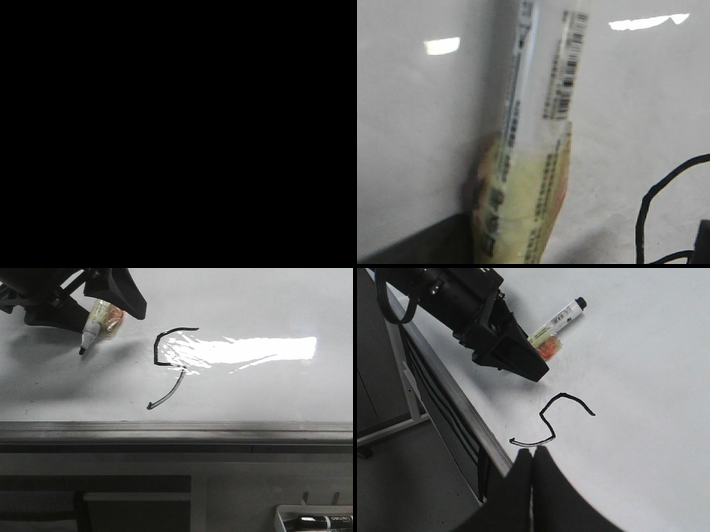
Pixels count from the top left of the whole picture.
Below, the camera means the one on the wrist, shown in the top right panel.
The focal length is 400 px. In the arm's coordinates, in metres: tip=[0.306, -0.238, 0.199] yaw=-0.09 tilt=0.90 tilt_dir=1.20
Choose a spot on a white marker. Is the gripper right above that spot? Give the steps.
White marker: at (549, 73)
Where the gripper would land: (562, 256)
Error right in the image ≈ -0.024 m
Error up in the image ≈ 0.023 m
Image right, in the arm's axes = (cos(yaw), sin(yaw)) = (cos(-0.09), sin(-0.09)) = (0.996, -0.090)
Image up, in the arm's axes = (-sin(yaw), cos(yaw)) = (0.090, 0.996)
Move = error right · image right + error up · image up = -0.024 · (0.996, -0.090) + 0.023 · (0.090, 0.996) = (-0.022, 0.025) m
New position = tip + move = (0.306, -0.238) + (-0.022, 0.025) = (0.284, -0.213) m
Distance to move = √((-0.022)² + 0.025²) = 0.033 m
Lined up (within 0.02 m)? 0.033 ≥ 0.02, so no
